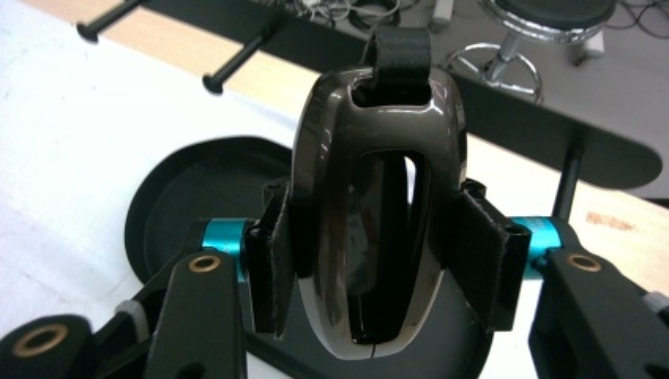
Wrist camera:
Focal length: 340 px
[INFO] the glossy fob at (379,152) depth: 0.08 meters
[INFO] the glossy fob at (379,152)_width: 0.04 meters
